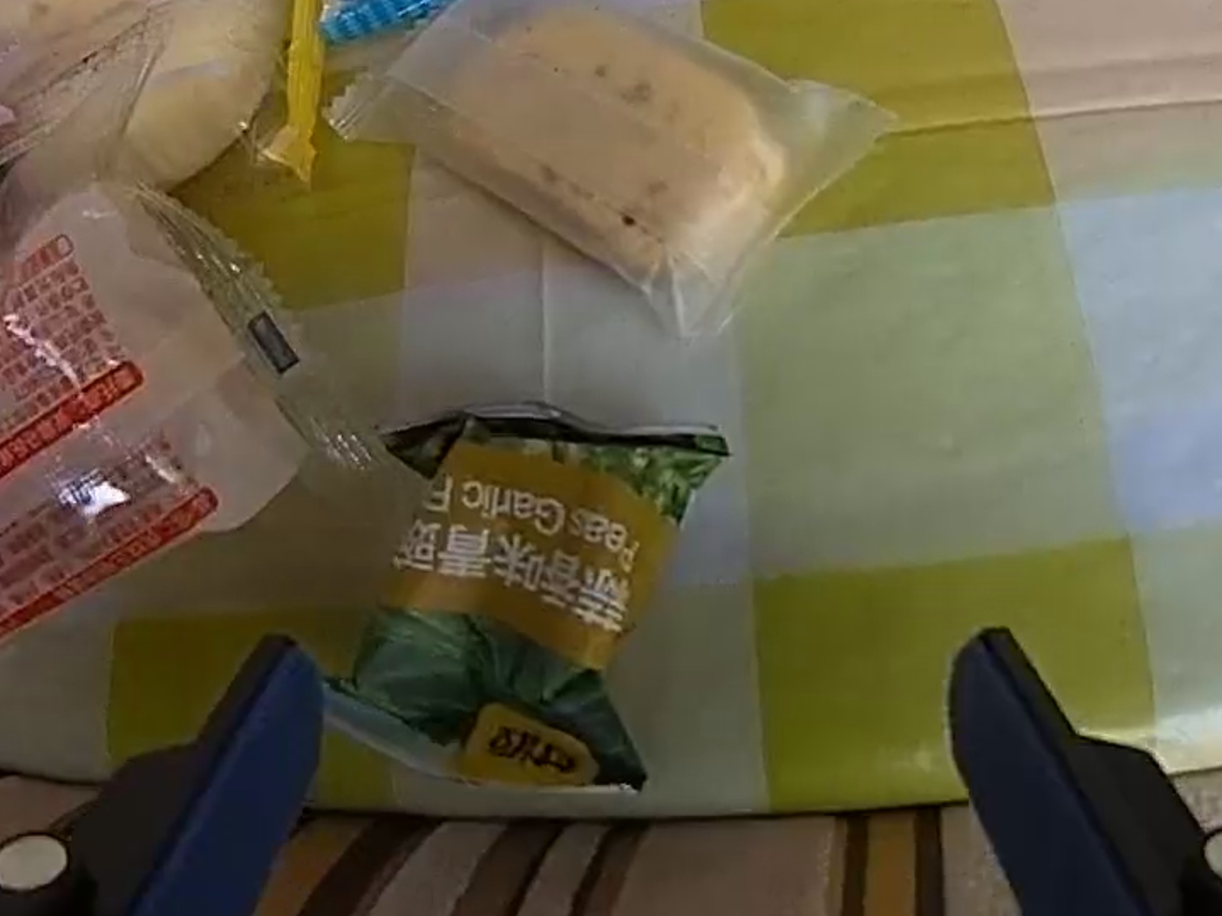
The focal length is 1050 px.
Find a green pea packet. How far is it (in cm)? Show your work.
Location: (534, 551)
Opposite edges: (484, 780), (564, 415)
Size in pixels = sqrt((564 - 484)**2 + (780 - 415)**2) = 374 px
Real size ~ 5.1 cm
Depth = focal length * real size / size in pixels = 1050 * 5.1 / 374 = 14.3 cm
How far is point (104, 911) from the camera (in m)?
0.067
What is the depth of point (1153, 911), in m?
0.066
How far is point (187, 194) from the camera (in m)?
0.200
